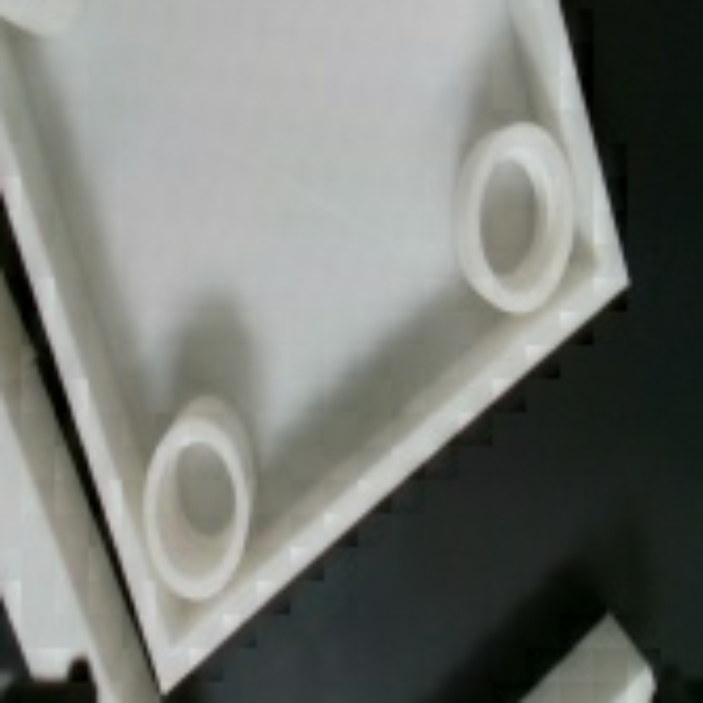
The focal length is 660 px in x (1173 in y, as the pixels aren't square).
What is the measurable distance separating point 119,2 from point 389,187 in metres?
0.093

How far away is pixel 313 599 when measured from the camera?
0.781 ft

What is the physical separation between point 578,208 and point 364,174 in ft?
0.221

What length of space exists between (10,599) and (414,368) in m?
0.135

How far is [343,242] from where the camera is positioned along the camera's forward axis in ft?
0.730

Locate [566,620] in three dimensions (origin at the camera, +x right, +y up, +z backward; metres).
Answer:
(0.077, -0.055, -0.242)

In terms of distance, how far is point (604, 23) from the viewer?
229 mm

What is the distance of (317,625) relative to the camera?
239 mm

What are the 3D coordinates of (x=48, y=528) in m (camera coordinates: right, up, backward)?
(-0.093, -0.031, -0.202)

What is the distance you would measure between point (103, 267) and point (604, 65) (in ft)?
0.564

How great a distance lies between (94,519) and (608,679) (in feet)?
0.563

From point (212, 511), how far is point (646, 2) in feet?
0.577

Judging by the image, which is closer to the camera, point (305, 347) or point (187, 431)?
point (187, 431)

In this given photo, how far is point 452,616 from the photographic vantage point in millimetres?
239

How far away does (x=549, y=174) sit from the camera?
0.656 ft

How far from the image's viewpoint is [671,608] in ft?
0.803

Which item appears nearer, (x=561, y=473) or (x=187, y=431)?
(x=187, y=431)

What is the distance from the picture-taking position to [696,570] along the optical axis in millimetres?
245

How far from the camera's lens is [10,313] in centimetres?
21.7

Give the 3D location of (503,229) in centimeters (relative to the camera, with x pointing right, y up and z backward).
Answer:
(5.0, 2.3, -22.1)
